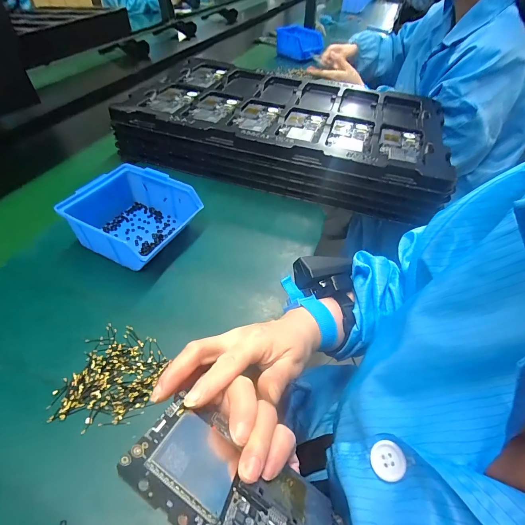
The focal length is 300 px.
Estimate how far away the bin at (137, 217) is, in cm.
40.5
